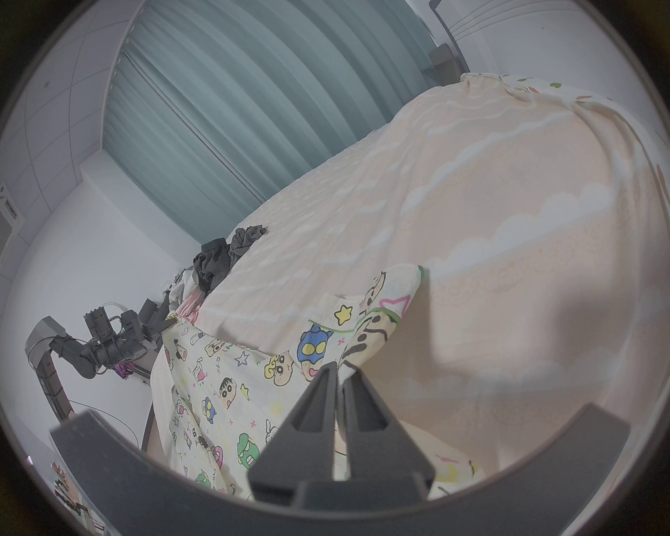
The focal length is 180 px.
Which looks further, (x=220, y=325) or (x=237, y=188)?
(x=237, y=188)

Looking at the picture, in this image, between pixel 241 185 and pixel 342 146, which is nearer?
pixel 342 146

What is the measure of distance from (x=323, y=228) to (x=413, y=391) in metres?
0.313

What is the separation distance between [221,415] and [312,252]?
0.993ft

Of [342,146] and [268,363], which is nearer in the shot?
[268,363]

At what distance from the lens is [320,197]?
21.26 inches

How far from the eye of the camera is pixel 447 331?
0.297ft

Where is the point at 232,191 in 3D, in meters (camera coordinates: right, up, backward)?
(-0.994, 0.754, -1.538)

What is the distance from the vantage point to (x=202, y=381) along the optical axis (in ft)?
0.782

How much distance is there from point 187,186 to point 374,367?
7.940ft

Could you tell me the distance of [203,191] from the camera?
1.596m

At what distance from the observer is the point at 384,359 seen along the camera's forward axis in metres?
0.120

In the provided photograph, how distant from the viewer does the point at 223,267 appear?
65.5 centimetres

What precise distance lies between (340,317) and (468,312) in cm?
12.3

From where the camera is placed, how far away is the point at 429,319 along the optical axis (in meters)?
0.101

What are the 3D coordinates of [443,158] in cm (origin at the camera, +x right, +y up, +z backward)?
(9.3, 9.4, -12.6)

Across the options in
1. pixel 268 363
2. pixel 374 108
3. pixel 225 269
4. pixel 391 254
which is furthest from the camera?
pixel 374 108

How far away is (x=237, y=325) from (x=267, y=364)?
0.201m

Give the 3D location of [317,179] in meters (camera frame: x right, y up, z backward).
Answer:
(-0.076, 0.379, -0.726)

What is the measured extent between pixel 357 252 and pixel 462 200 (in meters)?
0.135

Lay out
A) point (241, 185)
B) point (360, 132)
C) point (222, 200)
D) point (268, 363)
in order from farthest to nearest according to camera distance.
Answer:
point (222, 200)
point (241, 185)
point (360, 132)
point (268, 363)

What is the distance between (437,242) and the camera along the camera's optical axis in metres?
0.111

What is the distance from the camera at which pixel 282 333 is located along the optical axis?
0.236 m
